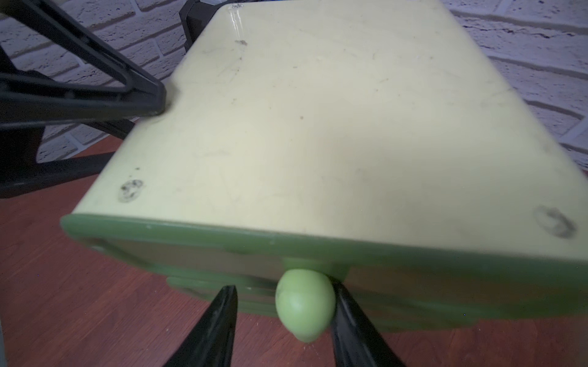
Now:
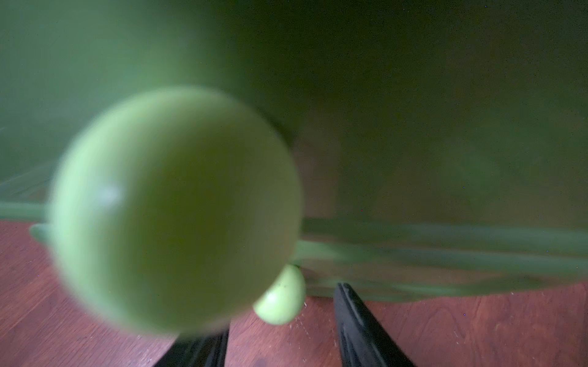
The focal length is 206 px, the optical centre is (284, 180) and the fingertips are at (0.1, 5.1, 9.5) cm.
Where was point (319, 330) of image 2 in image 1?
[327, 351]
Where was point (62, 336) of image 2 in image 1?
[124, 347]
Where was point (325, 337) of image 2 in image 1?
[331, 358]
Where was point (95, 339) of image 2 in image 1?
[150, 350]
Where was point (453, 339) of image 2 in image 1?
[431, 364]
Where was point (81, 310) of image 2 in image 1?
[138, 326]
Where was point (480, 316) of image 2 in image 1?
[454, 347]
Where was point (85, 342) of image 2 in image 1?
[142, 353]
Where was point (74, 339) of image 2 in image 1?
[133, 350]
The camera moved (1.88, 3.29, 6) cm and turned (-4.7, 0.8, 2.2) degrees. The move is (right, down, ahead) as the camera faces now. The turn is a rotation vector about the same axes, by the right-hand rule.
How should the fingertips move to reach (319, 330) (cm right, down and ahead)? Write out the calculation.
Match in image 1: (327, 351)
Lens distortion: small
Corrected for the turn = (327, 351) rotated by (4.7, -0.8, -2.2) degrees = (327, 322)
Shift in x = 327 - 319 = 8 px, too small to triangulate
Depth by eye ~ 16.7 cm
Right of the camera ~ 2.9 cm
Down from the camera ~ 11.4 cm
From the fingertips = (right, down, depth) - fingertips = (2.9, 11.4, 16.7) - (0.1, 5.1, 9.5) = (2.8, 6.3, 7.2) cm
Between the fingers? no
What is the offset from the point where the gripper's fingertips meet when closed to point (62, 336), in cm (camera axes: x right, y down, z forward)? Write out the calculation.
Match in image 1: (124, 347)
Lens distortion: small
Corrected for the turn = (124, 347) rotated by (4.7, -0.8, -2.2) degrees = (135, 328)
Shift in x = 135 - 62 = 73 px
Pixels from centre = 135 - 284 = -149 px
Depth = (focal length * move right - pixels from centre * move ahead) / shift = (206 * 1.88 - (-149) * 6) / 73 = (387.28 - (-894)) / 73 = 1281.28 / 73 = 17.6 cm
Right of the camera ~ -19.0 cm
Down from the camera ~ 12.5 cm
From the fingertips = (right, down, depth) - fingertips = (-19.0, 12.5, 17.6) - (0.1, 5.1, 9.5) = (-19.1, 7.4, 8.1) cm
Between the fingers? no
